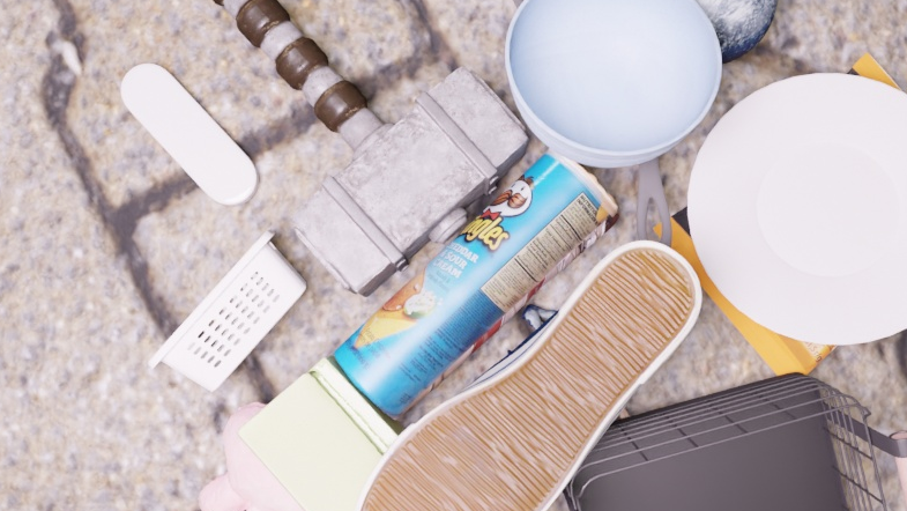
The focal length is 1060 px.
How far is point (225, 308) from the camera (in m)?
0.767
